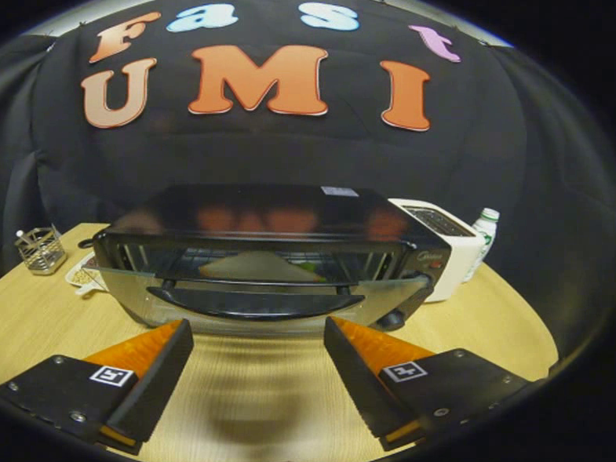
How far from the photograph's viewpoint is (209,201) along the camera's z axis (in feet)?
1.030

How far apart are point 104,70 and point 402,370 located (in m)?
1.102

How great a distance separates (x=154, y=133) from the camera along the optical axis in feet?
2.144

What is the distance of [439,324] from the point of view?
37.6 centimetres

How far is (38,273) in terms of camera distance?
0.319m

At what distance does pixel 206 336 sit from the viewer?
31.1 cm

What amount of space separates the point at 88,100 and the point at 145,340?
102.5 centimetres

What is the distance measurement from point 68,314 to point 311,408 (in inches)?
16.18

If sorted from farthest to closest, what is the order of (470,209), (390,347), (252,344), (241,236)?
(470,209), (252,344), (241,236), (390,347)

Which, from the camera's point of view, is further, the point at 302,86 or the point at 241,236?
the point at 302,86

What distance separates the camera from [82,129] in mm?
597

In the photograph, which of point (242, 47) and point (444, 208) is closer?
point (242, 47)

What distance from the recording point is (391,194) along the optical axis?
2.596ft

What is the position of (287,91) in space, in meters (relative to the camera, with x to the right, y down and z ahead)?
(-0.036, -0.456, 0.630)

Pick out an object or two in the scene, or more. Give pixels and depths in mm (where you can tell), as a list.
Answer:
- white toaster [459,260]: 361 mm
- wooden table [14,319]
- white bottle [483,230]
- curved black handle [258,305]
- black toaster oven [265,214]: 286 mm
- small wire basket [40,249]

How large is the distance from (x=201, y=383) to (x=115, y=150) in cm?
86.8

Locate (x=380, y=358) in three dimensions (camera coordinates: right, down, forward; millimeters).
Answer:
(36, 64, 100)

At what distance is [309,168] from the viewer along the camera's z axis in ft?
2.442
